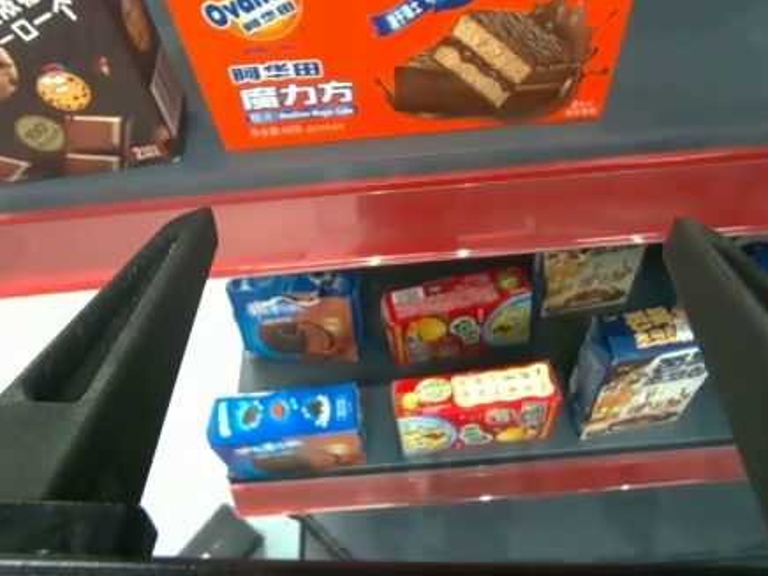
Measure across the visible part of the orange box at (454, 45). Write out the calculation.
Physical span ≈ 15.7 cm
Edge pixels: (185, 45), (619, 45)
Span in the image = 619 - 185 = 434 px
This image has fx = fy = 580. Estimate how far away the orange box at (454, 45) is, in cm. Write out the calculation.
Depth = focal length * physical span / span in the image = 580 * 15.7 / 434 = 21.0 cm
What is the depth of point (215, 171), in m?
0.234
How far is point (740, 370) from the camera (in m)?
0.098
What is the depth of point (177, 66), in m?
0.261
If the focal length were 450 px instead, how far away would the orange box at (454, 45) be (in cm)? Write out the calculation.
Depth = focal length * physical span / span in the image = 450 * 15.7 / 434 = 16.3 cm
